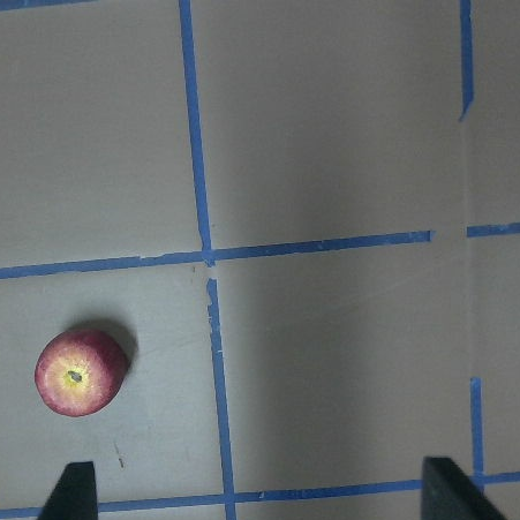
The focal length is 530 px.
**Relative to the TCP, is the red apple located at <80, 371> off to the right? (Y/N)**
N

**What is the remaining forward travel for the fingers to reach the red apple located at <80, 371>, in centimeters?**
Looks like 28.3 cm.

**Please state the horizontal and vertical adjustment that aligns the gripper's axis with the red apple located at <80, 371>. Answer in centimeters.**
The gripper should go 12.7 cm left and 5.3 cm down.

